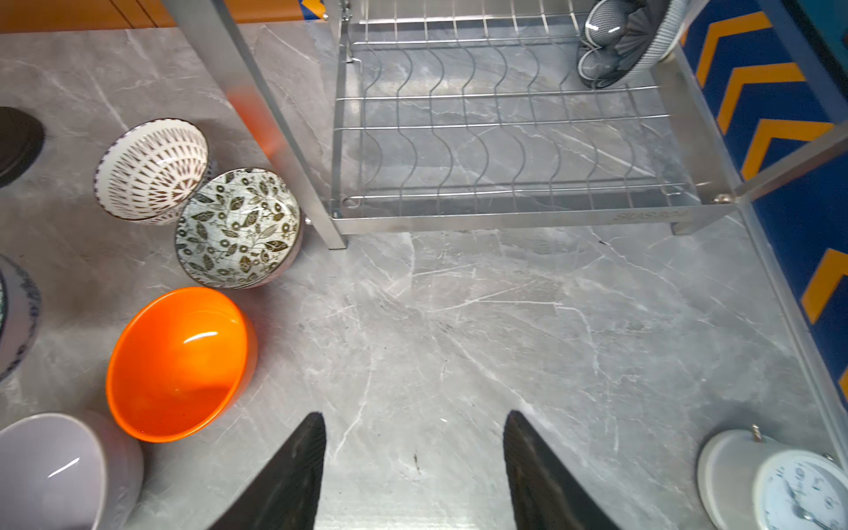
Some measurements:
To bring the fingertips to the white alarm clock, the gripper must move 0.253 m right, 0.144 m down and 0.064 m forward.
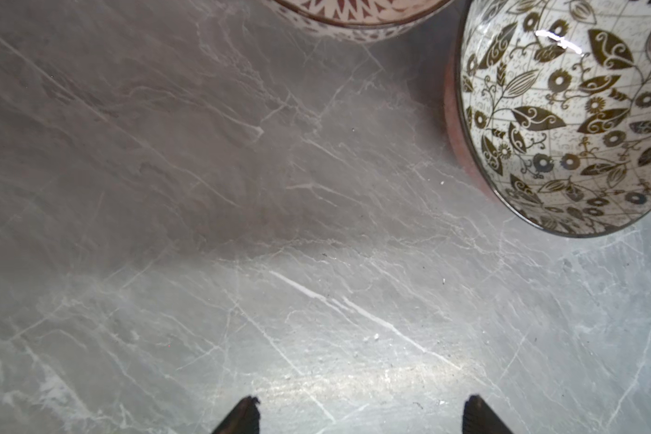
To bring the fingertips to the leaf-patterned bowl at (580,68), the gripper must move 0.115 m right, 0.087 m up and 0.123 m forward.
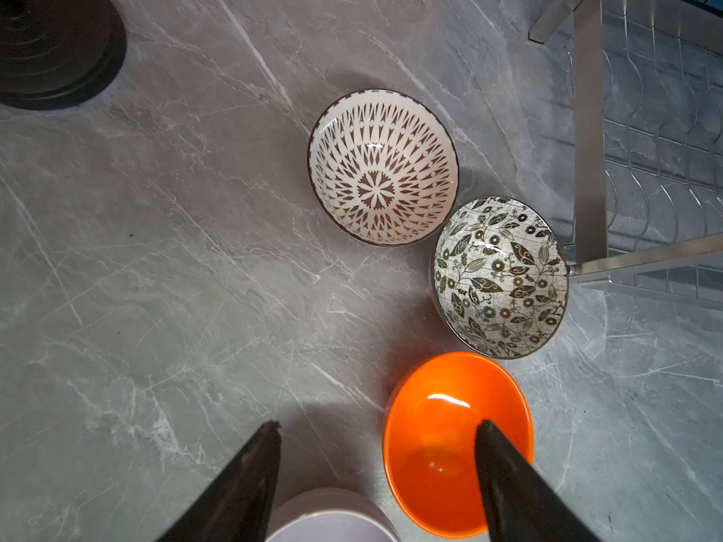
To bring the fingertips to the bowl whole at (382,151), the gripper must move 0.002 m right, 0.052 m up and 0.215 m forward.
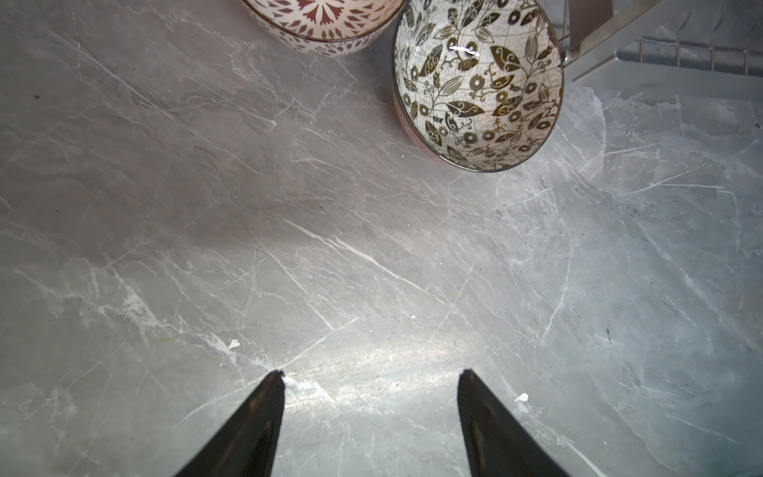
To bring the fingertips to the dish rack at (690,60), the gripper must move 0.219 m right, 0.105 m up and 0.153 m forward.
